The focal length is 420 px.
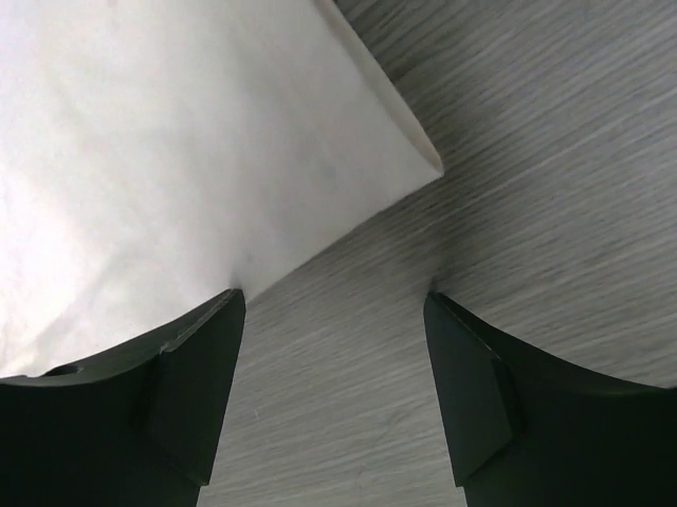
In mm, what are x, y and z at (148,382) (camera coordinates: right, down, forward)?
(-36, 25, 78)

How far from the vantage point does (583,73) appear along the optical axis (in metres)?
0.111

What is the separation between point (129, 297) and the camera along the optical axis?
0.610 feet

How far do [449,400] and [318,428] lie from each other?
0.320 feet

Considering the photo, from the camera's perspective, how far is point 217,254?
16.4 centimetres

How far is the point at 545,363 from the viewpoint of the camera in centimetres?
8.4

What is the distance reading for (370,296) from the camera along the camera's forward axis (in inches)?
6.21

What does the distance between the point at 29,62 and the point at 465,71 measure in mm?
149

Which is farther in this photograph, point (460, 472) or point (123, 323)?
point (123, 323)

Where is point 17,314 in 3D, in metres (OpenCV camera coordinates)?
(-0.165, 0.031, 0.209)

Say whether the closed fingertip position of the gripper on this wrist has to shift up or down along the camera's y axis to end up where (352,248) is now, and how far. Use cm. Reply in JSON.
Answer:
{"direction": "up", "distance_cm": 2.0}

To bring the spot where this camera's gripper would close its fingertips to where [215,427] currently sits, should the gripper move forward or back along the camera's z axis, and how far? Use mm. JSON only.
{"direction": "back", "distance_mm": 30}

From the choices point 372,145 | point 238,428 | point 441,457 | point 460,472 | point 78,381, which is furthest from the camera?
point 238,428

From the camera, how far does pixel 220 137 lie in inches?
5.57

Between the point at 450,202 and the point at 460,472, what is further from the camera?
the point at 450,202

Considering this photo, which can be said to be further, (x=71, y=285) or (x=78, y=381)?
(x=71, y=285)

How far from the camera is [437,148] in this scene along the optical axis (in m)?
0.128

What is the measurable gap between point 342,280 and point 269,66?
0.255 feet

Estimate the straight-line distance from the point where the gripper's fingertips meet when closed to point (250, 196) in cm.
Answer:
4.8

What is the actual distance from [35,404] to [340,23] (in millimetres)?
114

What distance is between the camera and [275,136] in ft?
0.450

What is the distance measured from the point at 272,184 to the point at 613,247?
11.3cm

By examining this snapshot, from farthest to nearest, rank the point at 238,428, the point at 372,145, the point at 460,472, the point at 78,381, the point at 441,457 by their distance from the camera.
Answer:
1. the point at 238,428
2. the point at 441,457
3. the point at 372,145
4. the point at 460,472
5. the point at 78,381

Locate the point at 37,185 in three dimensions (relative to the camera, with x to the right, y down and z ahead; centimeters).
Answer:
(-12.4, -2.8, 16.8)

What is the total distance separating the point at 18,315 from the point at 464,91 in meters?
0.233

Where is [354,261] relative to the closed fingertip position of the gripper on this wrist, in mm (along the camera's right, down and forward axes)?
(8, -15, 3)

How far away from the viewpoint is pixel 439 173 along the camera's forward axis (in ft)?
0.431
